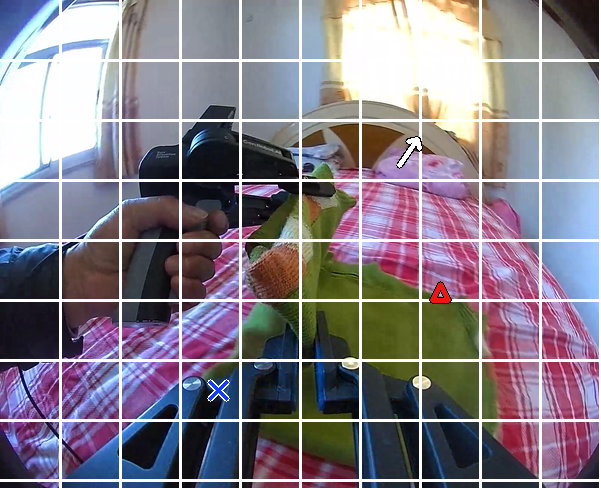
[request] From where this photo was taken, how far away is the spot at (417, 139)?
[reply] about 129.6 cm
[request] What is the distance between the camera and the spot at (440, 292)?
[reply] about 31.9 cm
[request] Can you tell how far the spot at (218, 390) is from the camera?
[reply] about 6.2 cm
